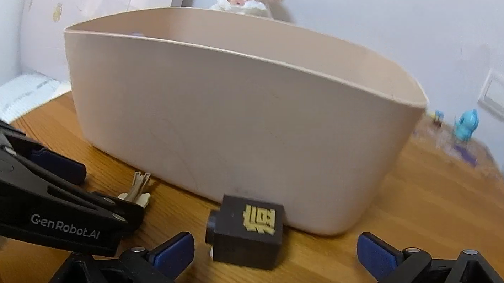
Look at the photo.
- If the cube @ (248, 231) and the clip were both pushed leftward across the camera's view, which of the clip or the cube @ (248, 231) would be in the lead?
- the clip
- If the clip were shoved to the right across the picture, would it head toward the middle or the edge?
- the middle
